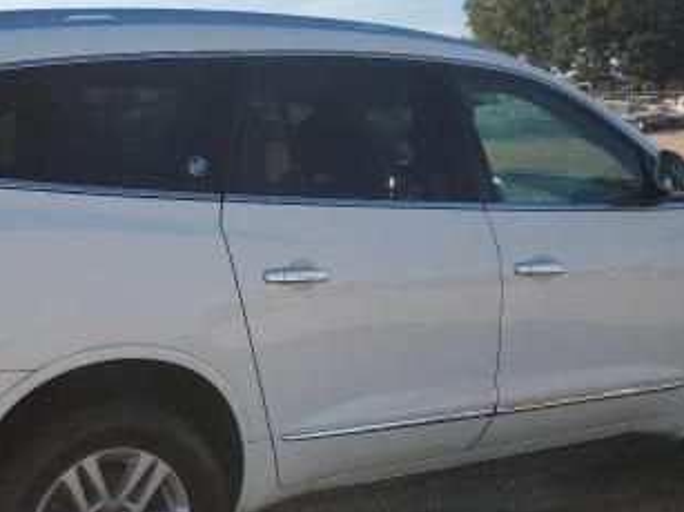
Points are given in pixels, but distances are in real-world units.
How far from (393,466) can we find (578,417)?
2.80ft

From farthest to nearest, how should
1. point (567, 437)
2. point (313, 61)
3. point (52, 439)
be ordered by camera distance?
1. point (567, 437)
2. point (313, 61)
3. point (52, 439)

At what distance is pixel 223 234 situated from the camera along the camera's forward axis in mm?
3166

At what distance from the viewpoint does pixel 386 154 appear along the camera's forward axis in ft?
12.2

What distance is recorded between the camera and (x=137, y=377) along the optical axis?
3.06m

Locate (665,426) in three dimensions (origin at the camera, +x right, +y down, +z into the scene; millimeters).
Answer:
(1275, 685, 4601)

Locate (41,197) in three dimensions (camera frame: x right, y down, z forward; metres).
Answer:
(-0.79, -0.16, 2.88)

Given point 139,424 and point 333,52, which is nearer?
point 139,424

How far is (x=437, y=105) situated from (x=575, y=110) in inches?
28.9

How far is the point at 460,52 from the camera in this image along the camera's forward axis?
4.04 metres

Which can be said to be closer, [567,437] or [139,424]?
[139,424]

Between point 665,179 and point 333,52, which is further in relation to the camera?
point 665,179

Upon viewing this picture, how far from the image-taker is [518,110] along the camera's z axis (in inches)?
166

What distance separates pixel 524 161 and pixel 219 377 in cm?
162

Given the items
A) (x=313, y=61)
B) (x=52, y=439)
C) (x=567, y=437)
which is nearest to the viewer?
(x=52, y=439)

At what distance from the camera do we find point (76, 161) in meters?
3.00

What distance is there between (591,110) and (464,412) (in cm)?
134

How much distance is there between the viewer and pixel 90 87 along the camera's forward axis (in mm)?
3082

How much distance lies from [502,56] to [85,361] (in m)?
2.09

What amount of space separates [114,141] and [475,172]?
4.45 feet

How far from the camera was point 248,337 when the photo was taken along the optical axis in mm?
3176

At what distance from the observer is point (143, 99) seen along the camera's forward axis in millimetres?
3187

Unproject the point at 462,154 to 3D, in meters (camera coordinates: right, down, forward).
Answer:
(0.40, -0.34, 3.90)
